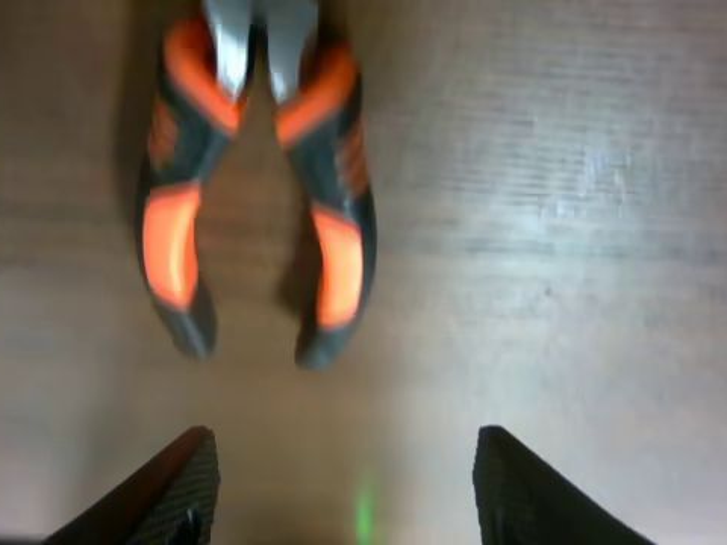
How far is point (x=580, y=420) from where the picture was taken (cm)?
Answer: 20 cm
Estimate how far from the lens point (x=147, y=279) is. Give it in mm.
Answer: 118 mm
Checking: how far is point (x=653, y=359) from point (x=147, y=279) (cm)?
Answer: 16 cm
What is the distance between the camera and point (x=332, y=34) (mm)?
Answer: 92 mm
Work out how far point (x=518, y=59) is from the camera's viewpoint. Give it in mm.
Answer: 95 mm
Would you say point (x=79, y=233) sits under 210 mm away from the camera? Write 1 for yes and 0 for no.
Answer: 1
